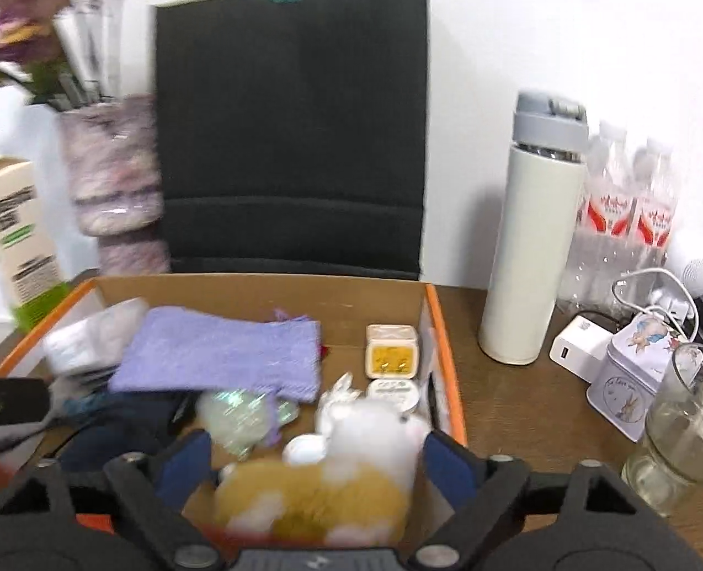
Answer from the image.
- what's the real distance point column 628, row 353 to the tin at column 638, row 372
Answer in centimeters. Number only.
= 1.8
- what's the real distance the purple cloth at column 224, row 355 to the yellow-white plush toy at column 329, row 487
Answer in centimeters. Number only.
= 12.5
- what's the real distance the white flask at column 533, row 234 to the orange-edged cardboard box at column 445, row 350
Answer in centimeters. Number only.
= 12.5
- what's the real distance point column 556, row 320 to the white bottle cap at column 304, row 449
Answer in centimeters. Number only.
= 33.7
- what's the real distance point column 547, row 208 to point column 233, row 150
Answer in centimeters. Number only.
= 26.8
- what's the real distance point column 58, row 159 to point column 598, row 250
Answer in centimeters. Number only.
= 72.8
